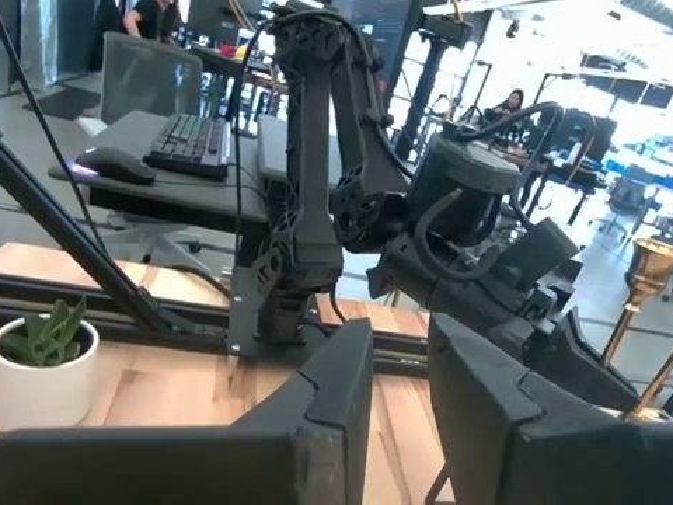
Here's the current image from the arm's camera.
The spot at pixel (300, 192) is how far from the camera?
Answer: Roughly 0.501m
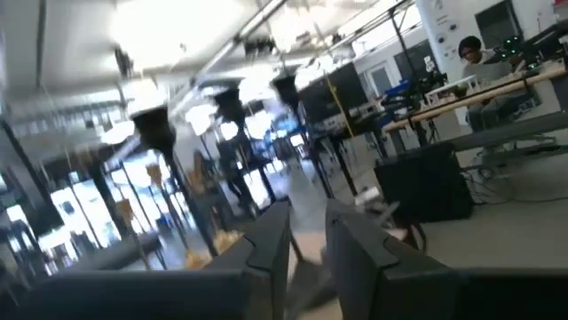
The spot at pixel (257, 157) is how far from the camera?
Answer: Roughly 4.632m
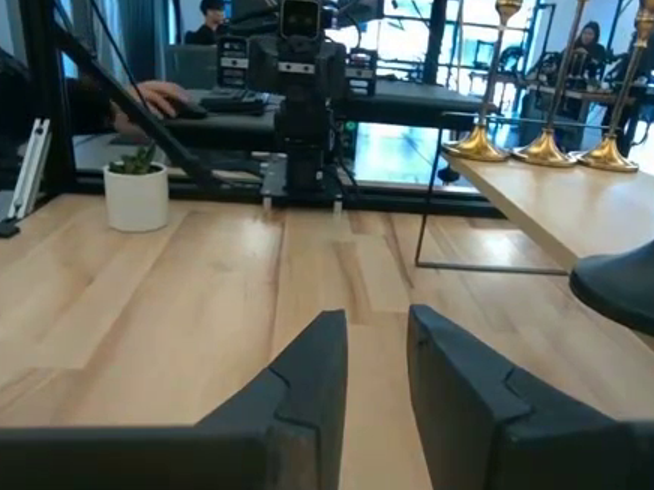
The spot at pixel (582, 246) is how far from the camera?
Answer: Roughly 0.275m
